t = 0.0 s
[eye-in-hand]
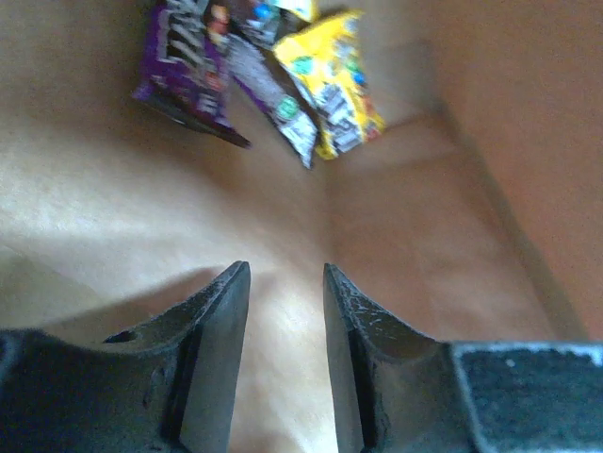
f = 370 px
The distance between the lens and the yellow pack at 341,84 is 28.3 centimetres.
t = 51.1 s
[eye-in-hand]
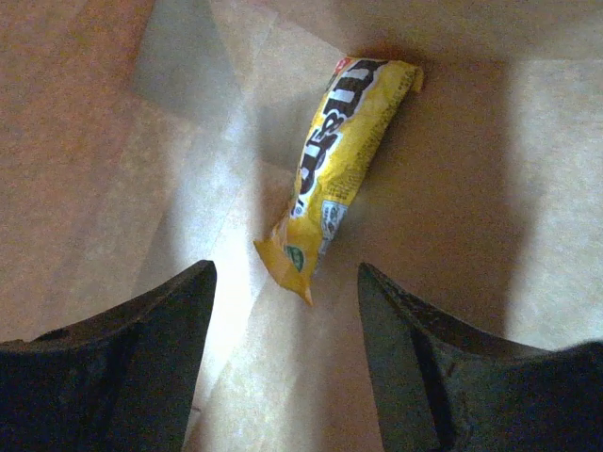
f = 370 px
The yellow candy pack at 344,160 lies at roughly 16.4 centimetres from the camera.
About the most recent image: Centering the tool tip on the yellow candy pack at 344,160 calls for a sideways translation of 1.8 centimetres to the right.
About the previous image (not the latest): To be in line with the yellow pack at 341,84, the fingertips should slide 2.8 centimetres to the right.
